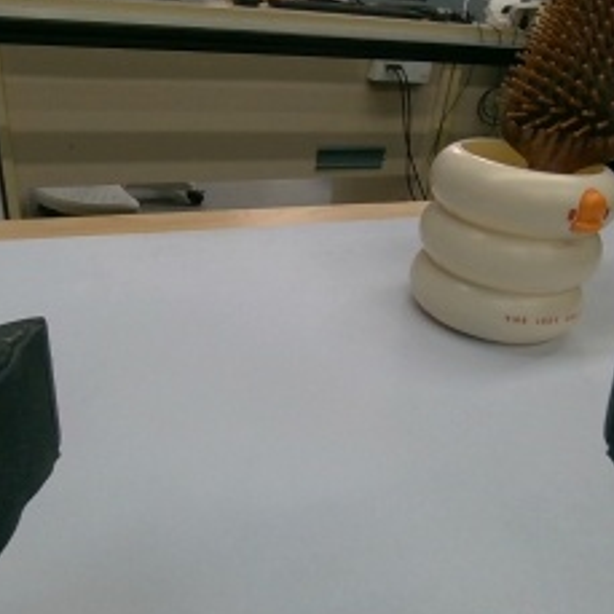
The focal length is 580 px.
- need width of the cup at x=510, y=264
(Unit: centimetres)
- Looks like 9.6 centimetres.
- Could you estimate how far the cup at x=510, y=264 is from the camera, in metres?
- 0.306 metres or so.
